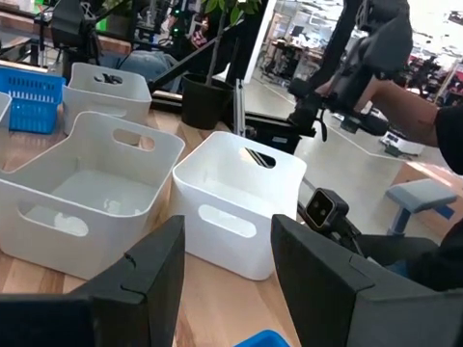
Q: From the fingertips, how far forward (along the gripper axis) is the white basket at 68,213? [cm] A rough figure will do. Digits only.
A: 11
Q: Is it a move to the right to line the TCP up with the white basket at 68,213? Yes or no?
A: no
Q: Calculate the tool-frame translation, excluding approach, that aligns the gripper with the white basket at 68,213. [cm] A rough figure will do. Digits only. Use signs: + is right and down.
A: (-11, 5)
